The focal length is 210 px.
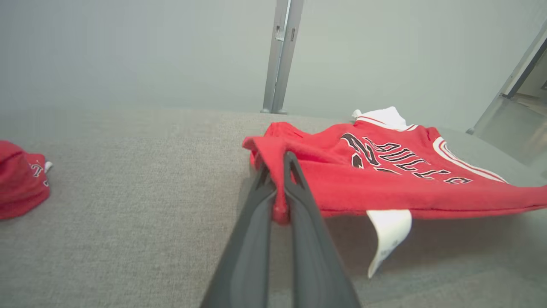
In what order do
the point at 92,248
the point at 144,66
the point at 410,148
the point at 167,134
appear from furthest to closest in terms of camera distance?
the point at 144,66
the point at 410,148
the point at 167,134
the point at 92,248

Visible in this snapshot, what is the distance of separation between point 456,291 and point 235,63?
2.168 ft

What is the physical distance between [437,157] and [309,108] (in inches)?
18.80

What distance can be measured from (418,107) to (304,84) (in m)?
0.521

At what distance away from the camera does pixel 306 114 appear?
2.594ft

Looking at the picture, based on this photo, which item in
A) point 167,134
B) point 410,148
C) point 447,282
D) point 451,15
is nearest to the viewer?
point 447,282

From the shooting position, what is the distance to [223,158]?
0.274 metres

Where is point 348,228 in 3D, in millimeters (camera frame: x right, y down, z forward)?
(79, 84, 214)

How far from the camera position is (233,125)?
35.5 cm

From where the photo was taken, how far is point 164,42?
1.856ft

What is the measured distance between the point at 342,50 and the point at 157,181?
26.30 inches

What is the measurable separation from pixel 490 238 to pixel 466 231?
0.032m

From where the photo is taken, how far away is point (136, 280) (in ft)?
0.493

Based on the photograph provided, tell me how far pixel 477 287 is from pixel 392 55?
72.5 cm

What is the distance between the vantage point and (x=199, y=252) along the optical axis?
0.174m

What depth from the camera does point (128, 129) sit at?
0.298 metres

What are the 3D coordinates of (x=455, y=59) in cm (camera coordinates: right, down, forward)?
(69.1, -33.2, 75.3)

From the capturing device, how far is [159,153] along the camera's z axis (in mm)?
263

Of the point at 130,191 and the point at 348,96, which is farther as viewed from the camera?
the point at 348,96

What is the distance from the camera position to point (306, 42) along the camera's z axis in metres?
0.641

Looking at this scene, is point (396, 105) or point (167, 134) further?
point (396, 105)

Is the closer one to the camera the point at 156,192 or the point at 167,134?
the point at 156,192

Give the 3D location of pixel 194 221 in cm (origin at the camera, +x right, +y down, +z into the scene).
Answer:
(-7.4, 7.0, 19.5)
